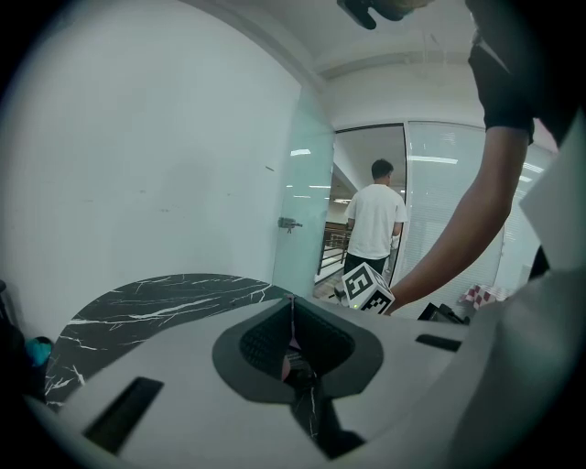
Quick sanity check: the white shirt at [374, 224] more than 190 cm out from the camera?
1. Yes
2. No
2. No

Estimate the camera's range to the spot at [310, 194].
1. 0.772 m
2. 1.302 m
2. 1.302 m

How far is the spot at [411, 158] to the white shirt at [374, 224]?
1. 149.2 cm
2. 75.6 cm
2. 75.6 cm

